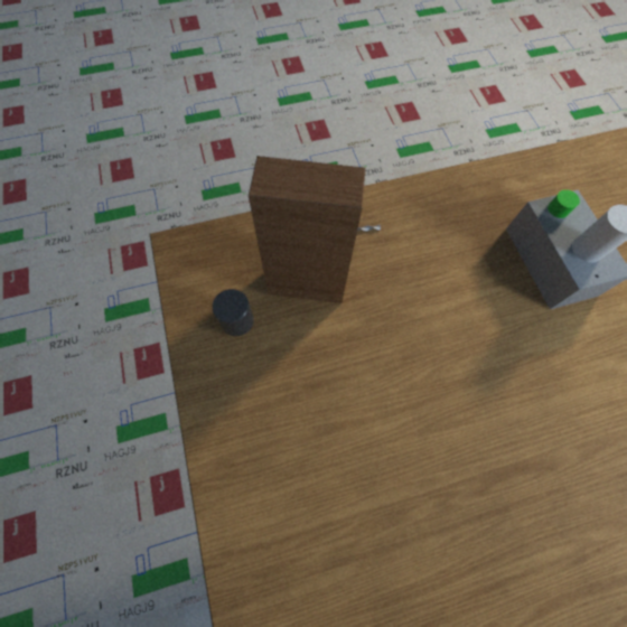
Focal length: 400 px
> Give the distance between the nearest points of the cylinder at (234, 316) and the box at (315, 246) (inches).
1.0 inches
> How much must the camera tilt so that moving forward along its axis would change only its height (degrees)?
22 degrees
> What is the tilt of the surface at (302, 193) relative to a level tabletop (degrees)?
0 degrees
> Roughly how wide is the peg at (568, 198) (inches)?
0.9 inches
